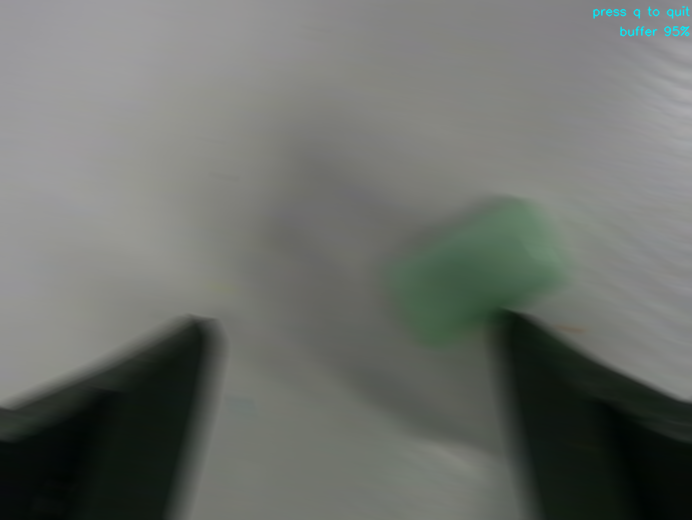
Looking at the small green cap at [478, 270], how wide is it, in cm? 2.6
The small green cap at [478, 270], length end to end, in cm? 4.4
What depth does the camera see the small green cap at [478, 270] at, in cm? 14.5
